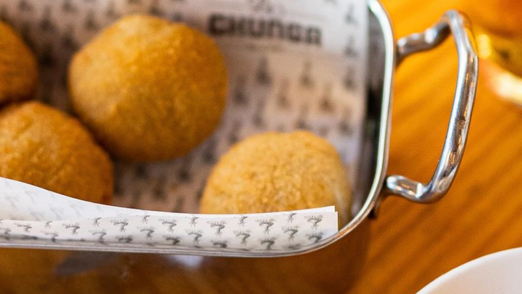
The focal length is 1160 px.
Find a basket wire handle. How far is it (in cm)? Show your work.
Position in the image: (457, 108)
Endpoints: (428, 202), (457, 12)
Size in the image = √((457 − 428)² + (202 − 12)²) = 192 px
Physical size ≈ 4.8 cm
Distance from the camera = focal length × physical size / size in the image = 1160 × 4.8 / 192 = 29.0 cm
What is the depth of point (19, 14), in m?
0.36
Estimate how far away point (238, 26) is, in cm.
35.8
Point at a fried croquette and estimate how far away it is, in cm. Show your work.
Position in the image: (149, 87)
Endpoints: (69, 81), (226, 94)
Size in the image = √((226 − 69)² + (94 − 81)²) = 158 px
Physical size ≈ 4.6 cm
Distance from the camera = focal length × physical size / size in the image = 1160 × 4.6 / 158 = 33.8 cm
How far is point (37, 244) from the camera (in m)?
0.29
